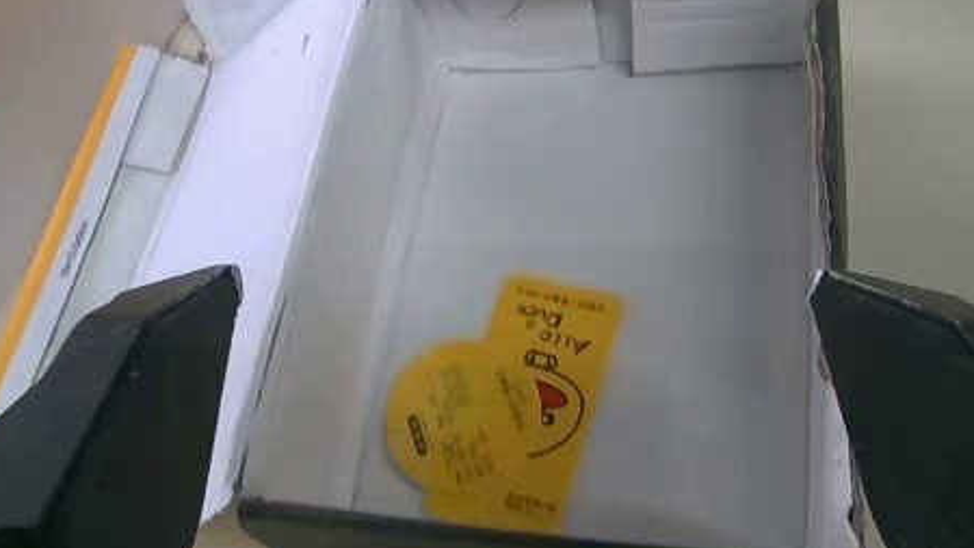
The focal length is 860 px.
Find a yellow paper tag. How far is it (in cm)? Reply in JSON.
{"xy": [464, 412], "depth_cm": 24.2}
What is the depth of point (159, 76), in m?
0.321
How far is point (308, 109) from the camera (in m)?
0.234
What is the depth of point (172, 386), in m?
0.080
